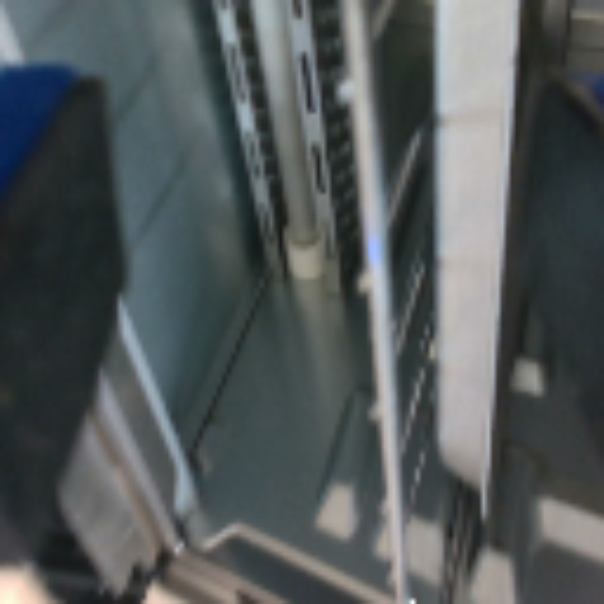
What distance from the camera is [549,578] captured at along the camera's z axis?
15.5 cm

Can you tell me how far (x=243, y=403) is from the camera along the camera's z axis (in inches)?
7.71

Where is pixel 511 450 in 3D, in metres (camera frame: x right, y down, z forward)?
(0.060, 0.033, 0.170)

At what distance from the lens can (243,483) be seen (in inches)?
7.15

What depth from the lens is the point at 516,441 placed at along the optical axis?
6.78 inches

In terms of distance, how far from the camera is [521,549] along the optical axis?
157mm

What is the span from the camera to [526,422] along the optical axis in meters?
0.174

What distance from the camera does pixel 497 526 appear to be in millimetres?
161

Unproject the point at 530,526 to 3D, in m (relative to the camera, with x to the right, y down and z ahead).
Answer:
(0.062, 0.046, 0.159)

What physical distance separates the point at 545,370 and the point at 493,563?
50 mm

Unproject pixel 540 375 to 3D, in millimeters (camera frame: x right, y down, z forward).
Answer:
(73, 17, 180)

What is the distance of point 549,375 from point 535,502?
0.033m

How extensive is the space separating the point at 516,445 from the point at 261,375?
3.26 inches

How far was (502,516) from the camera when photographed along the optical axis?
16.2 centimetres

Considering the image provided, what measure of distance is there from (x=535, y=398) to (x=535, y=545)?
0.112 ft

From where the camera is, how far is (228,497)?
0.591 ft
